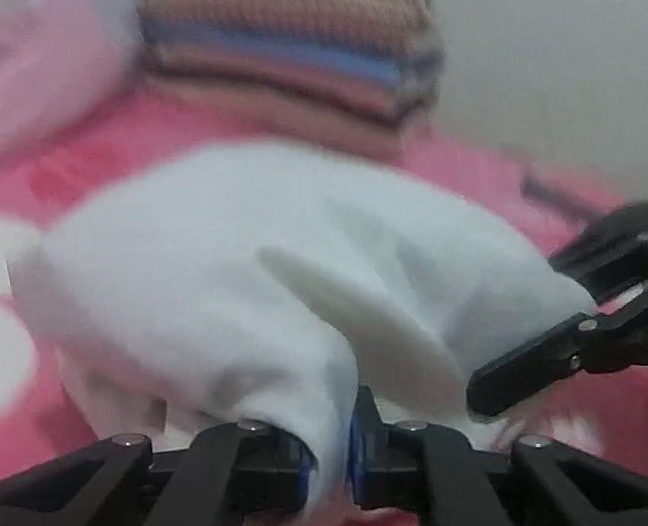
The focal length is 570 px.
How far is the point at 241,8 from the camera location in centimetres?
49.7

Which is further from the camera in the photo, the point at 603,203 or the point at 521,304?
the point at 603,203

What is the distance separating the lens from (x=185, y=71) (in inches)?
22.22

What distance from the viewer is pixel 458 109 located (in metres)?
1.162

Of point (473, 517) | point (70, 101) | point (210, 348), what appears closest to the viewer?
point (473, 517)

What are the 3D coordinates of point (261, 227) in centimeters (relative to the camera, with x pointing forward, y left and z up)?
(14.9, 1.6, 0.9)

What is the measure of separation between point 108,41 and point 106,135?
104 mm

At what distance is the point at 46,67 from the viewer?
0.420 m

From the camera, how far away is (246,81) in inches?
21.63

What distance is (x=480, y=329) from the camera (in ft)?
0.592

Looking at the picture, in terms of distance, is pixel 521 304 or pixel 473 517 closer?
pixel 473 517

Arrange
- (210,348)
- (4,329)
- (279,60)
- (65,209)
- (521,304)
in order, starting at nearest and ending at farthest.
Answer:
1. (210,348)
2. (521,304)
3. (4,329)
4. (65,209)
5. (279,60)

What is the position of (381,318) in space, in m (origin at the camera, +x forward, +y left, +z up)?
(0.166, -0.017, -0.016)

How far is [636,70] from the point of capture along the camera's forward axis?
99.0cm

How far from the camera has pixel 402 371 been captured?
0.566ft

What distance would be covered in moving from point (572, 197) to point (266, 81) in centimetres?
37.2

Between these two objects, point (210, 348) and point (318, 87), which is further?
point (318, 87)

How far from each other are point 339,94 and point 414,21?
9.8 cm

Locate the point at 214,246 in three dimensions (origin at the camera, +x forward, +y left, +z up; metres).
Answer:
(0.139, 0.027, 0.004)

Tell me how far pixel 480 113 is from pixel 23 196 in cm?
100.0

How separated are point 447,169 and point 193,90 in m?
0.278

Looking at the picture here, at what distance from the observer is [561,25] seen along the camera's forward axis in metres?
1.010

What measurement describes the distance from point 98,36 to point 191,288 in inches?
17.63
